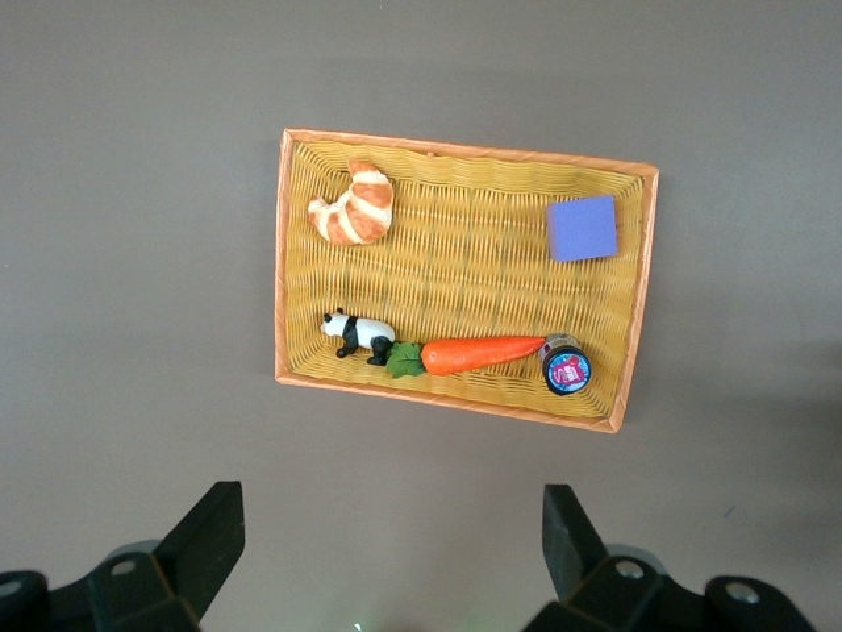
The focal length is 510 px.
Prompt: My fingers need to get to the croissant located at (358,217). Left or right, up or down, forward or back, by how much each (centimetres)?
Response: Left 6.4 centimeters / up 14.1 centimeters / forward 41.0 centimeters.

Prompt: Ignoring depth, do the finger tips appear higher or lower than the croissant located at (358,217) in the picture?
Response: Lower.

